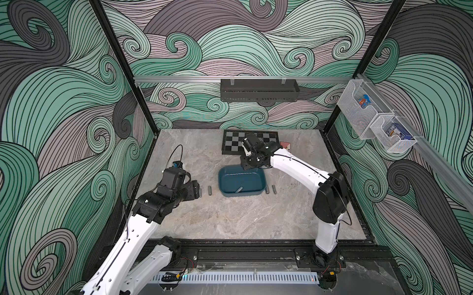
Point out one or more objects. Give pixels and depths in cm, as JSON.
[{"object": "blue box in bin", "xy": [400, 131], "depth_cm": 65.5}, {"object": "blue red item in bin", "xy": [365, 100], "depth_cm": 84.4}, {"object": "black base rail frame", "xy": [357, 254], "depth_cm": 77.0}, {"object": "white slotted cable duct", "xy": [272, 276], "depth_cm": 71.1}]
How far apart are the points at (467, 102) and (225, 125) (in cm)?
102.9
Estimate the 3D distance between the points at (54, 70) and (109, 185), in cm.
48.7
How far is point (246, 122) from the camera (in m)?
1.23
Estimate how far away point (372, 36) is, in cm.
81.9
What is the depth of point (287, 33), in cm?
81.8
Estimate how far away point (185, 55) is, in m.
0.89
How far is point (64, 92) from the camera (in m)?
0.60
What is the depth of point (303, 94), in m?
1.06
